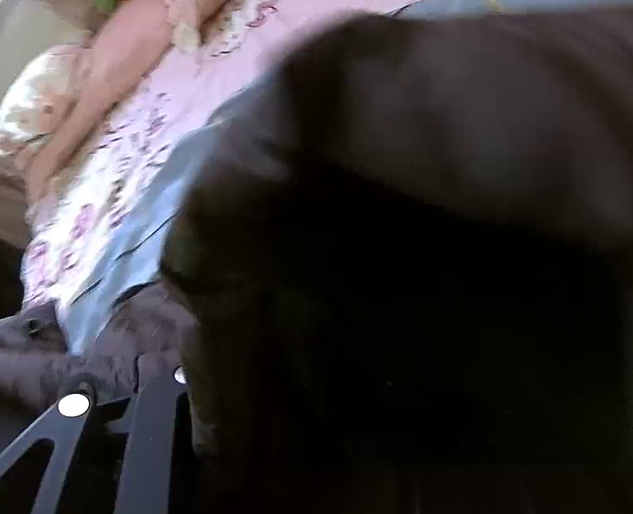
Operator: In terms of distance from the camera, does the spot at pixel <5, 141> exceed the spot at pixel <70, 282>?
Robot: Yes
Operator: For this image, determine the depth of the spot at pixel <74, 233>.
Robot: 63.7 cm
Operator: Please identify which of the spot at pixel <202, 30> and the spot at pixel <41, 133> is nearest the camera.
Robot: The spot at pixel <202, 30>
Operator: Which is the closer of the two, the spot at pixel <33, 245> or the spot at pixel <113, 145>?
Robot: The spot at pixel <113, 145>
